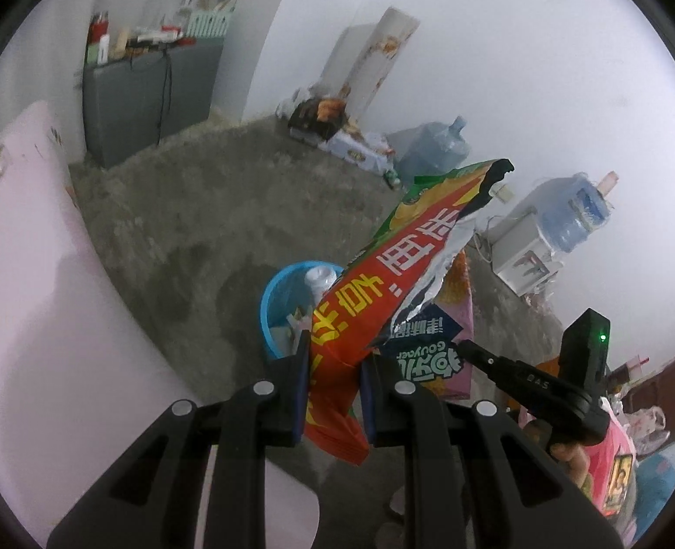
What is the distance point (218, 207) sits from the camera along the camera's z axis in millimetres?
786

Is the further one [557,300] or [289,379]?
[557,300]

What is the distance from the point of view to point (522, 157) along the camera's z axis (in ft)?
3.467

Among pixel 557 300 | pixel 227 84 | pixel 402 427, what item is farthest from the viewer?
pixel 557 300

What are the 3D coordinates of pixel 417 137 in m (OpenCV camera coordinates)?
(0.412, -0.703, 1.208)

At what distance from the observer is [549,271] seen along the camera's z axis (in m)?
1.104

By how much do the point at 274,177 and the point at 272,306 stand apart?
625 millimetres

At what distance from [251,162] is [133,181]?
18.50 inches

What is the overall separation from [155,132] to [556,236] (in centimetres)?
185.0

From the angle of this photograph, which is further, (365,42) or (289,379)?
(365,42)

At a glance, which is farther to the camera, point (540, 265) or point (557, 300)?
point (557, 300)

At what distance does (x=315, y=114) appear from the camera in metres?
1.015

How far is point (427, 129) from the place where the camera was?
1.115 metres

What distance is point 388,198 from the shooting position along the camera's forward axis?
1199mm

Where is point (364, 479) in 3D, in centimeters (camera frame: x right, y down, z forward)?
(7.1, 52.2, 53.4)

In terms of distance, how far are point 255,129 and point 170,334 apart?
998 mm

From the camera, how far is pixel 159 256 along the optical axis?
24.43 inches

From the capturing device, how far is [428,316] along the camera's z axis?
0.969ft

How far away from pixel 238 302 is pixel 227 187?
434 millimetres

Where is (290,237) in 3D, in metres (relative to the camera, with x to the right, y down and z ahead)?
(-0.150, -0.117, 0.843)

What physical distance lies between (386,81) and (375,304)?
56.44 inches

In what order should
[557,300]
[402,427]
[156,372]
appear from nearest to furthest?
[402,427] < [156,372] < [557,300]

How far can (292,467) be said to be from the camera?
0.495 metres
